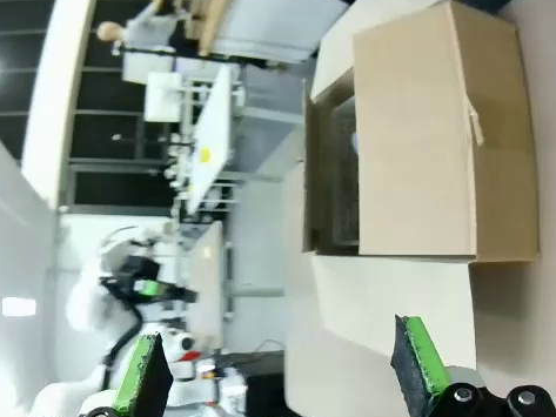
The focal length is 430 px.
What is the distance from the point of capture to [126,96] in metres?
5.26

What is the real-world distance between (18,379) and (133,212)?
2600 millimetres

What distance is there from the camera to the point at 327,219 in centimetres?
66.4

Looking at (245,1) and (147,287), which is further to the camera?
(245,1)

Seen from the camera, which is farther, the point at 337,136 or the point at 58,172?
the point at 58,172

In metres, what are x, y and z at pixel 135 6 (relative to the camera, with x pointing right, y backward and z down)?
(-1.935, -5.280, -2.838)

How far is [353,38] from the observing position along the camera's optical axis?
523 mm

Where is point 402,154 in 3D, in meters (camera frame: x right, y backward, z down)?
(0.130, -0.435, -0.058)

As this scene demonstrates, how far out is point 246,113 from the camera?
6.961 feet

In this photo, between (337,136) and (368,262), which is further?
(337,136)

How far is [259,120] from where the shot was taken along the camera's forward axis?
4106 millimetres

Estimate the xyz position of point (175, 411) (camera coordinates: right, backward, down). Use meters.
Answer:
(-0.506, -1.924, 1.008)

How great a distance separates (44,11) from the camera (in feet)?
15.43

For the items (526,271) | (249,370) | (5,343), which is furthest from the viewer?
(5,343)

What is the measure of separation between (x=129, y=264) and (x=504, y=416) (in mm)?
786

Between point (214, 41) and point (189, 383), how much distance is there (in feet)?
6.91

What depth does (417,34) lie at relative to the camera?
1.361 ft

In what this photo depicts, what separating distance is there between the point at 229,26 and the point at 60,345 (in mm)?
4074

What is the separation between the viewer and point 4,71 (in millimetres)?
4455

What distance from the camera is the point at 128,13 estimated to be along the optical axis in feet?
17.18

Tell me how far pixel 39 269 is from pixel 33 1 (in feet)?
11.85

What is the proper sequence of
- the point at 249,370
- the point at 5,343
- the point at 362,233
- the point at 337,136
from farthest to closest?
the point at 5,343, the point at 249,370, the point at 337,136, the point at 362,233

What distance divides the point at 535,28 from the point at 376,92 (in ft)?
0.66
